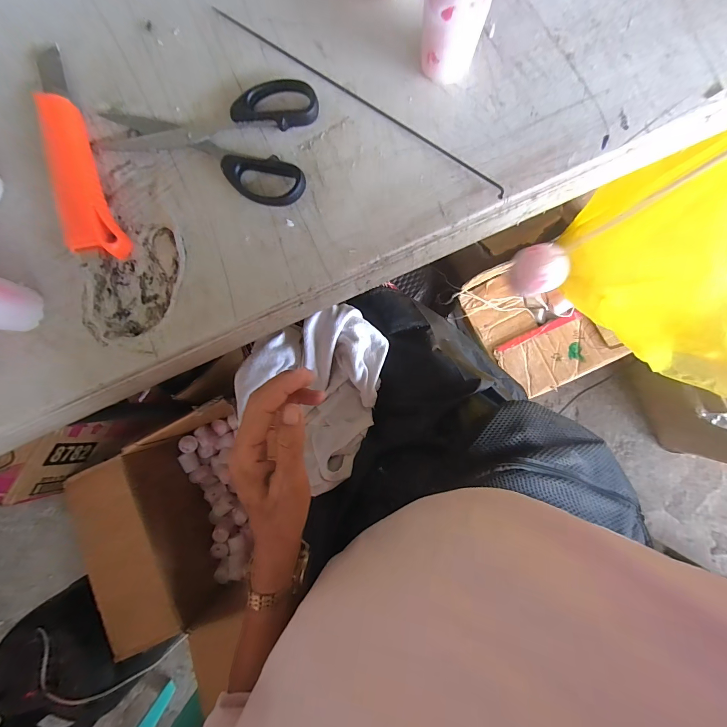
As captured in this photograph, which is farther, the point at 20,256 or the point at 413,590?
the point at 20,256

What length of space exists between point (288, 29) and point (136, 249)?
0.198 meters

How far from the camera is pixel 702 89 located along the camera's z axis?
22.2 cm

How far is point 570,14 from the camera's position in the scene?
228 mm

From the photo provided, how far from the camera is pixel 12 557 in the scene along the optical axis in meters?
1.160

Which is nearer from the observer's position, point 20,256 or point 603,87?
point 603,87

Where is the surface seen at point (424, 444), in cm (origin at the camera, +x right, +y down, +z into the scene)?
(6.5, 8.6, 35.1)

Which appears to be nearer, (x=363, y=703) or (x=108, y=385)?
(x=363, y=703)

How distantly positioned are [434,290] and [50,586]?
1.512 metres

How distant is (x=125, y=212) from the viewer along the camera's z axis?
0.251 metres

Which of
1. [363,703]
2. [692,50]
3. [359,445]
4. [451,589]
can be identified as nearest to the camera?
[363,703]

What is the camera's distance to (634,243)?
1.258ft

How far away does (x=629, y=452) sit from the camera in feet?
2.881

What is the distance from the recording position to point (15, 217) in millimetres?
252

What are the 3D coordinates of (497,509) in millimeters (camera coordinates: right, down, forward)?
(99, 109, 245)

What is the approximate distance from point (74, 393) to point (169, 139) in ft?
0.670

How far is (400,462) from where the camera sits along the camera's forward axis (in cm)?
35.2

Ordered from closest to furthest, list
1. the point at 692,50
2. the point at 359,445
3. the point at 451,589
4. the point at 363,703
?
the point at 363,703 → the point at 451,589 → the point at 692,50 → the point at 359,445

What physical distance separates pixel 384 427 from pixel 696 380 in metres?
0.320

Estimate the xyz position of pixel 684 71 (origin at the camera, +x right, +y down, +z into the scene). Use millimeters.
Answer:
(218, -198, 223)

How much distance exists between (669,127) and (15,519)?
1825 mm

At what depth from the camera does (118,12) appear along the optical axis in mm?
258

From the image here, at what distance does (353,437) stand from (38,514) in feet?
4.633
